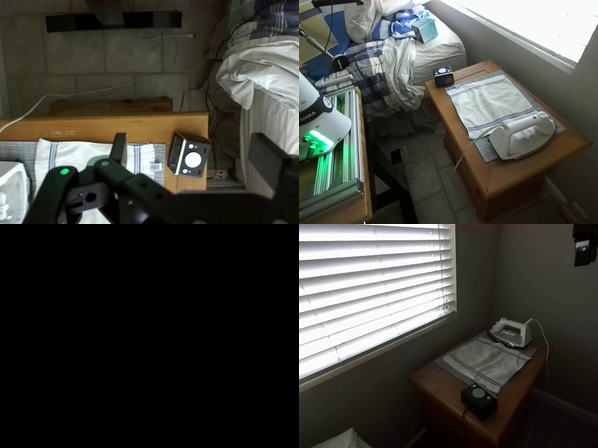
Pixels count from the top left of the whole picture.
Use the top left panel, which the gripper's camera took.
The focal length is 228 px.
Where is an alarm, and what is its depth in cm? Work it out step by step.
Position in the image: (193, 160)
Endpoints: (185, 176), (193, 134)
Span in the image = √((193 - 185)² + (176 - 134)²) = 43 px
True span ≈ 10.5 cm
Depth = focal length × true span / span in the image = 228 × 10.5 / 43 = 55.7 cm
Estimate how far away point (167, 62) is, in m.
1.25
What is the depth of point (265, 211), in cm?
7.7
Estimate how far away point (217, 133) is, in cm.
120.7
